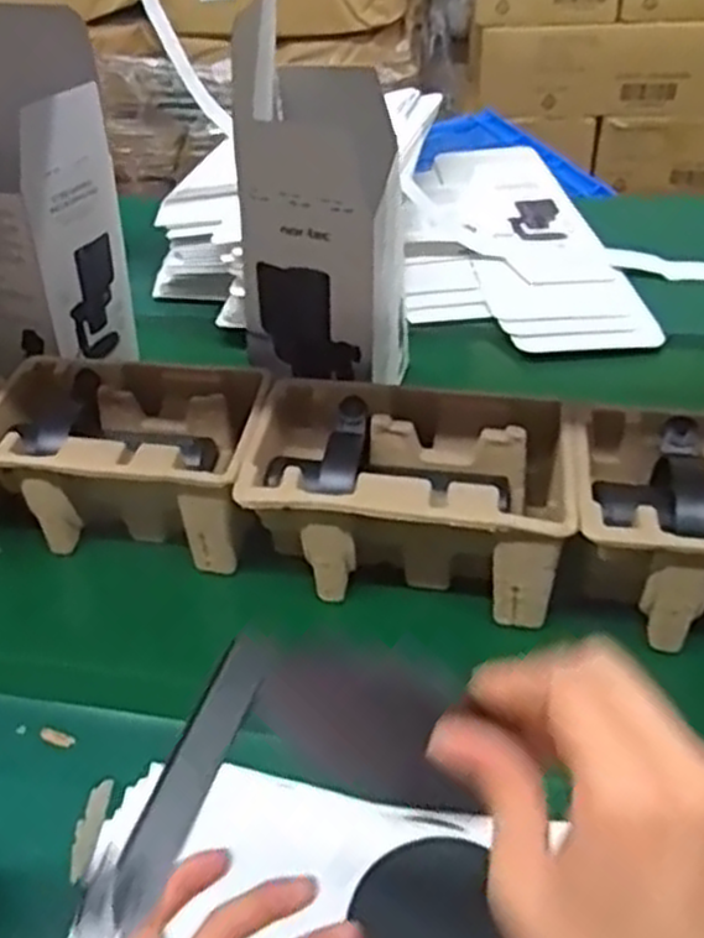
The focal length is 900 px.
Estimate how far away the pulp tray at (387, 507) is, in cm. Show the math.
Opposite edges: (232, 492), (578, 526)
Actual span ≈ 25.8 cm
Span in the image = √((578 - 232)² + (526 - 492)²) = 348 px
Distance from the camera = focal length · actual span / span in the image = 900 · 25.8 / 348 = 66.7 cm
